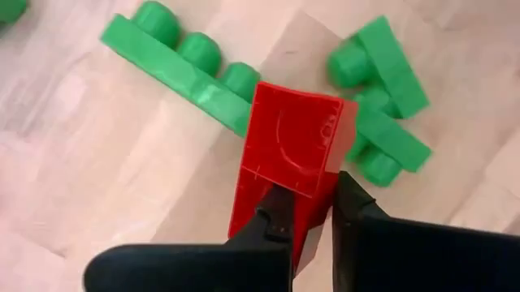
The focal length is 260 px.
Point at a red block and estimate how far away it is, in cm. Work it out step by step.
Pixel: (292, 158)
Edges: (240, 168), (334, 188)
Size in pixels = √((334 − 240)² + (188 − 168)²) = 96 px
Physical size ≈ 3.7 cm
Distance from the camera = focal length × physical size ÷ size in pixels = 260 × 3.7 ÷ 96 = 10.0 cm
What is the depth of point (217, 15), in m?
0.185
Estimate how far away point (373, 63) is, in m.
0.165
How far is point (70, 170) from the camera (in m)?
0.194
